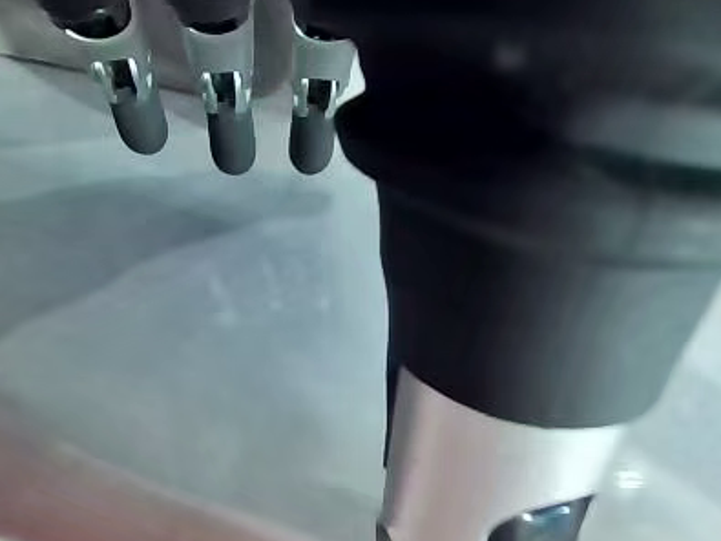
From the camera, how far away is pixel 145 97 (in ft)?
0.441

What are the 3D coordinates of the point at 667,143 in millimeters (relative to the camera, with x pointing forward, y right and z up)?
(53, 29, 12)

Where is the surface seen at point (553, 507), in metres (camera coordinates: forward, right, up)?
(0.072, 0.024, -0.030)

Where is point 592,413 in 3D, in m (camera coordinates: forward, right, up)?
(0.066, 0.027, -0.017)

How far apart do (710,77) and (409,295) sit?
3.8cm

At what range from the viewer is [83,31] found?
0.115 m

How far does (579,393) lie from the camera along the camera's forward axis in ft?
0.209

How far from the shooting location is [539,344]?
0.199ft

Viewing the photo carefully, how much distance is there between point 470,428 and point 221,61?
0.114 meters

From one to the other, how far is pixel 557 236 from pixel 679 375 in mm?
106

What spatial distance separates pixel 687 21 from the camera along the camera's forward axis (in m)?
0.046

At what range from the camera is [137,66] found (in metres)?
0.129

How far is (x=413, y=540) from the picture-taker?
0.080 m

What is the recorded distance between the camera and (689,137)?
0.053 metres

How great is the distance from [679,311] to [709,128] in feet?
0.067

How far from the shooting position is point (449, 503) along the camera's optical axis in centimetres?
7.3
